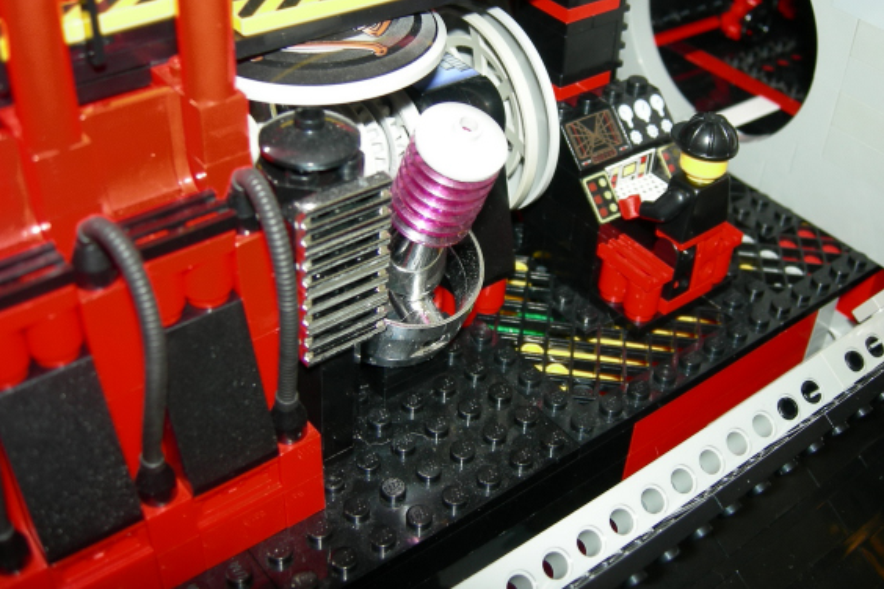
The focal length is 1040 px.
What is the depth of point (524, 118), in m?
0.23
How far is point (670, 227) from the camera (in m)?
0.22
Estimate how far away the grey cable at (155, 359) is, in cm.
15.2
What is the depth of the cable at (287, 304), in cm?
16.6
